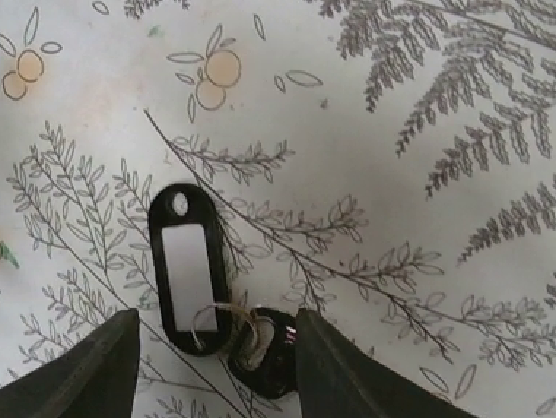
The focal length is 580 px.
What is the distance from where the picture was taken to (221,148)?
0.156 m

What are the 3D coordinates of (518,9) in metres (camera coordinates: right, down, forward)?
(0.054, -0.045, 0.139)

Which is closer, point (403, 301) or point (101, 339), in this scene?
point (101, 339)

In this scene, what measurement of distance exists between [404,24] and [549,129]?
0.136ft

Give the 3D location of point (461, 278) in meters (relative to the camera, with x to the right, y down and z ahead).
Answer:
(0.045, 0.017, 0.145)

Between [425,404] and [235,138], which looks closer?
[425,404]

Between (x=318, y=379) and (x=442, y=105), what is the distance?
0.073m

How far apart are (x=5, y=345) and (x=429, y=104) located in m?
0.146

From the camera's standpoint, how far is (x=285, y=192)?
6.03 inches

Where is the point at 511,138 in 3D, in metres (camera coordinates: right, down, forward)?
(0.054, -0.016, 0.141)

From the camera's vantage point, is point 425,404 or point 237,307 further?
point 237,307

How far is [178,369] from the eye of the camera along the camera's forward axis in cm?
16.3

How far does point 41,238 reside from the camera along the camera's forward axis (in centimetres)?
17.1

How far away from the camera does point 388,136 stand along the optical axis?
0.147m

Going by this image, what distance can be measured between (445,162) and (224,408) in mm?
90

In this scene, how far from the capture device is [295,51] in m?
0.151

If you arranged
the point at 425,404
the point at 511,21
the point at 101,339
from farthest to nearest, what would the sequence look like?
the point at 511,21
the point at 101,339
the point at 425,404

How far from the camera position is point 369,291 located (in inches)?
5.90

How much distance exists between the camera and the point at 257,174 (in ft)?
0.507

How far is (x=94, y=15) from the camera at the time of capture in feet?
0.532

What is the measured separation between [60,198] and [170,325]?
0.167ft

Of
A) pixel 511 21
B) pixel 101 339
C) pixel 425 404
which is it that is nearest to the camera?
pixel 425 404
